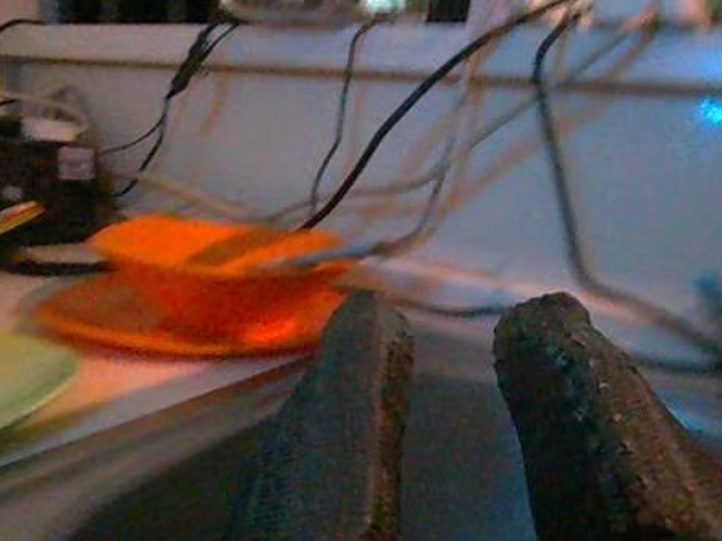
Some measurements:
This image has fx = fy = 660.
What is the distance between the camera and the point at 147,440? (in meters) 0.296 m
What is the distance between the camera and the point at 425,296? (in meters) 0.546 m
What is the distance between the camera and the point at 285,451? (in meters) 0.066 m
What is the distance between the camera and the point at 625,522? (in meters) 0.059 m
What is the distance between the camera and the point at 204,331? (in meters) 0.431 m
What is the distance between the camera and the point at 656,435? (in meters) 0.064 m
